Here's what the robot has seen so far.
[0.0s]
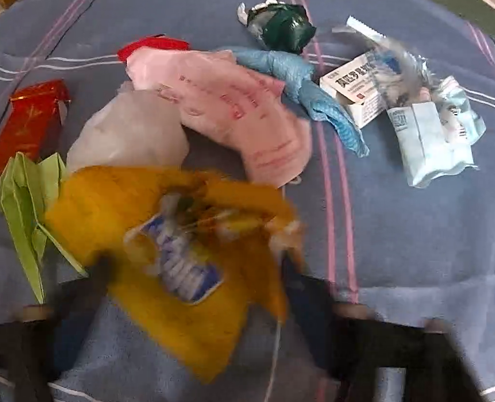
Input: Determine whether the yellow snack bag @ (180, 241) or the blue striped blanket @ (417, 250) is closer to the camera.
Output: yellow snack bag
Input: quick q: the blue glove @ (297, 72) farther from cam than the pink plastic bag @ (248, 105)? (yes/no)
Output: yes
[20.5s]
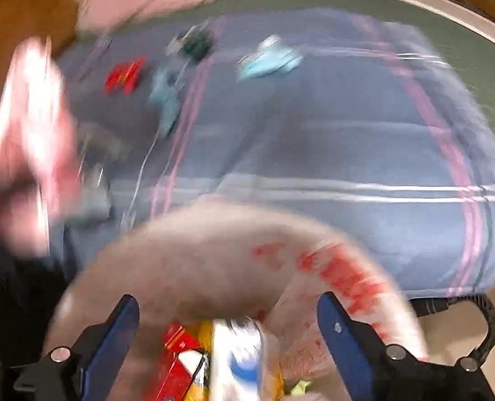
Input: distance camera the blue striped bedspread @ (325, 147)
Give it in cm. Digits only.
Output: 28.9
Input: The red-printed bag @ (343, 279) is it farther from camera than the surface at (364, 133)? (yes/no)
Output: no
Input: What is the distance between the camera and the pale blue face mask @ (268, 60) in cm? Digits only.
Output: 36.7
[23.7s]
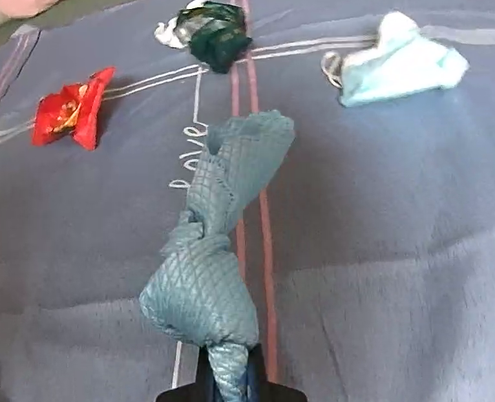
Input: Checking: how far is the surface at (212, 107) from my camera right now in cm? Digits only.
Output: 29.2
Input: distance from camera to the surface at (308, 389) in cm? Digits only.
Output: 14.8
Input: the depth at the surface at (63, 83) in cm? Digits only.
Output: 39.9
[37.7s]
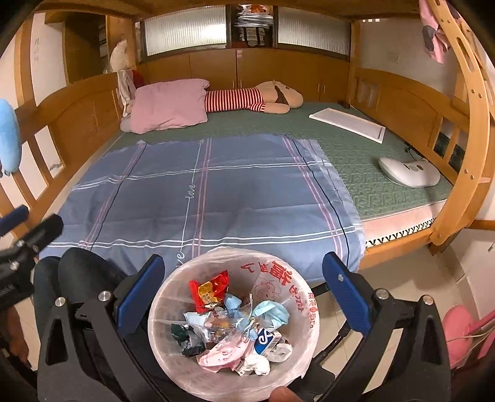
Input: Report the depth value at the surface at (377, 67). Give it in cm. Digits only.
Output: 95.9
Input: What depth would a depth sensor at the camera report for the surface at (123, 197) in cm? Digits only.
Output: 54.5
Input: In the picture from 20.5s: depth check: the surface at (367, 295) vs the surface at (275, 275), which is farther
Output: surface at (275, 275)
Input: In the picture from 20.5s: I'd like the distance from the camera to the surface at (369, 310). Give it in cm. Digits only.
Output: 15.7
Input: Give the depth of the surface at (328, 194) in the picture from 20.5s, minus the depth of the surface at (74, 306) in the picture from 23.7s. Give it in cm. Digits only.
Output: 5.5
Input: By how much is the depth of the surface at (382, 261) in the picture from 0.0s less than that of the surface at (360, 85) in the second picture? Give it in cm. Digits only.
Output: 17.9
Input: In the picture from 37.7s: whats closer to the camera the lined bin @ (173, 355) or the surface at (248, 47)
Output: lined bin @ (173, 355)
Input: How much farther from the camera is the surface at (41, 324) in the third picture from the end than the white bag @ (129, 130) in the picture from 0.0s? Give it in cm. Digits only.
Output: 7.0
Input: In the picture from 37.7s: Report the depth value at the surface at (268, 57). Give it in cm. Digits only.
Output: 123.6
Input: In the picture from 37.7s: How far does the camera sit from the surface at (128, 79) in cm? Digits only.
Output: 101.1
